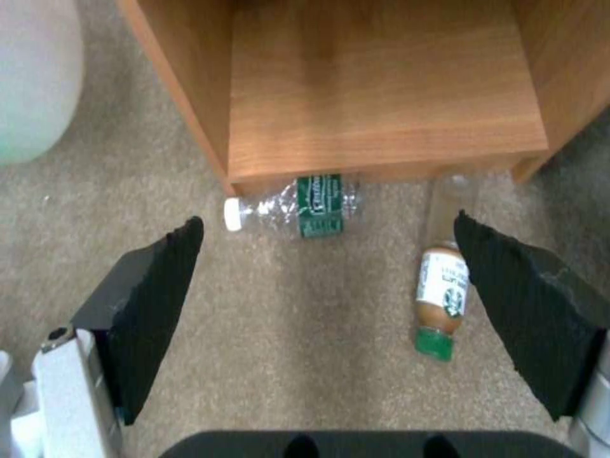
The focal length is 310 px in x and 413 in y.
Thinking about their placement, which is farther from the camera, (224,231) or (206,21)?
(224,231)

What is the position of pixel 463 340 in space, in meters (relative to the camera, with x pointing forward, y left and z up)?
(0.381, -0.196, -0.103)

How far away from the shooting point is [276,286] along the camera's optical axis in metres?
0.414

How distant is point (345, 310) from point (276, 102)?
8.63 inches

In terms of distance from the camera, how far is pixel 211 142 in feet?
1.060

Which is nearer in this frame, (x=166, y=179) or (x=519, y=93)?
(x=519, y=93)

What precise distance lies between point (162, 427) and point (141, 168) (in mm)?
284

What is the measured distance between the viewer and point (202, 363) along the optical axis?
0.400m

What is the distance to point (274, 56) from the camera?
41.3 centimetres

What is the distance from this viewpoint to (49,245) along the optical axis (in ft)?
1.511

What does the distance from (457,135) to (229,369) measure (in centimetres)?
35.6

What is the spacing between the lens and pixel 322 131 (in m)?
0.380

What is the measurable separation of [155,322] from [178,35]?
0.738 feet

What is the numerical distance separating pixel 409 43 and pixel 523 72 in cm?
14.0

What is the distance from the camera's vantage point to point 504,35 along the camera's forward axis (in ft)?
1.288

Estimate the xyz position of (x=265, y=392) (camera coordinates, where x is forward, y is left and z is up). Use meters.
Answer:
(0.385, 0.049, -0.152)

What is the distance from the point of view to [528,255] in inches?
3.60

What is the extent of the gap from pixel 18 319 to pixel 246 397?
1.136 feet

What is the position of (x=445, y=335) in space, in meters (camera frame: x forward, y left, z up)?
(0.345, -0.156, -0.088)

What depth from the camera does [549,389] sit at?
8.3 centimetres
